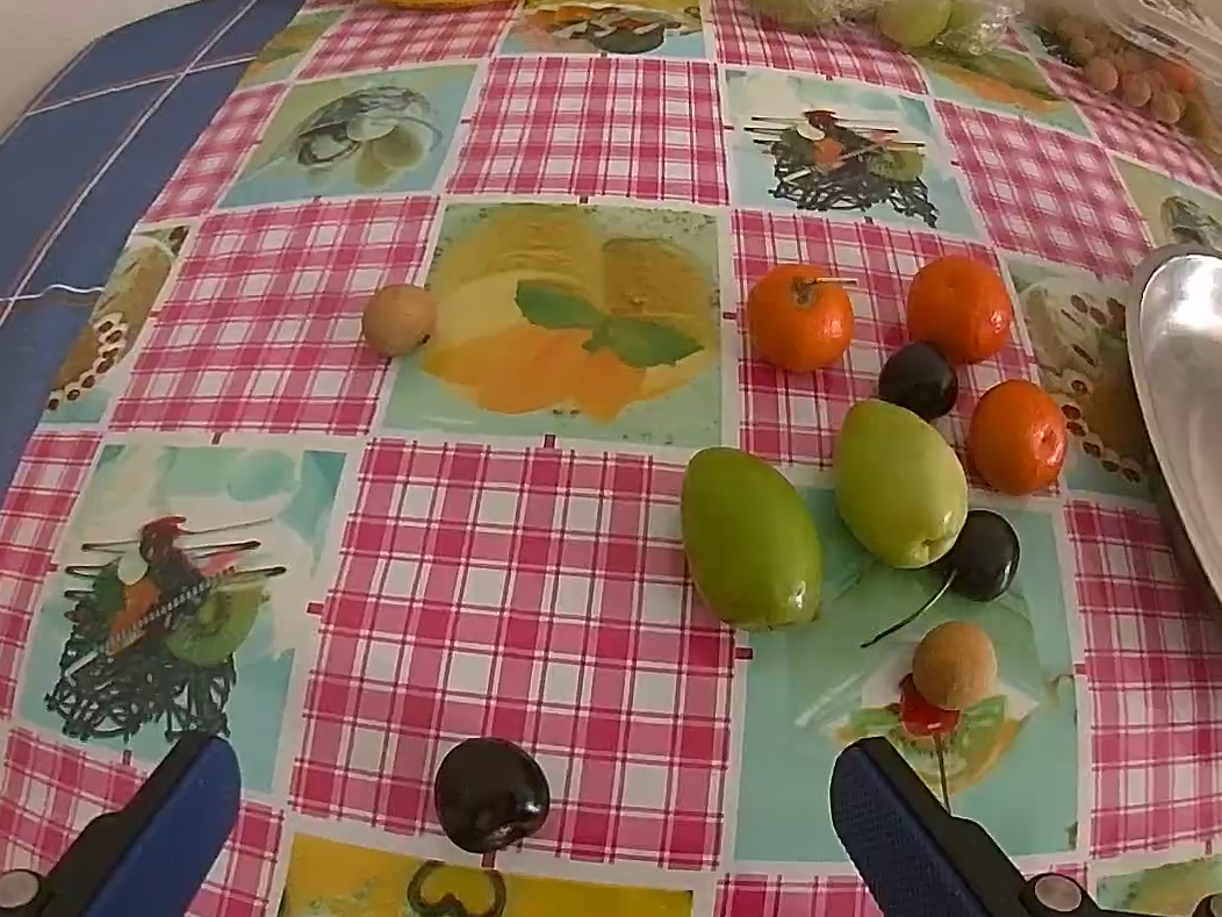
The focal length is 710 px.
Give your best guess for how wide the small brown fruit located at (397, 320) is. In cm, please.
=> It's about 2.5 cm across.
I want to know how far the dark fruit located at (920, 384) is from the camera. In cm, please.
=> About 20.6 cm.
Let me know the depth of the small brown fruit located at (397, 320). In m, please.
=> Approximately 0.233 m.
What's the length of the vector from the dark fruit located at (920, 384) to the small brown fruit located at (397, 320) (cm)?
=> Looks like 17.7 cm.
